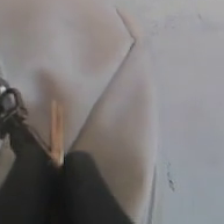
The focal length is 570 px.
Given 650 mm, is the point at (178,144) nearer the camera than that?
yep
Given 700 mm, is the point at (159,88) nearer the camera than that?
yep
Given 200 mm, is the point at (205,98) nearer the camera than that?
nope
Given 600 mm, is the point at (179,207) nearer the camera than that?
yep
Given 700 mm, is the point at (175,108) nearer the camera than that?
yep
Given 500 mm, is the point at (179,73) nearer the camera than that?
yep
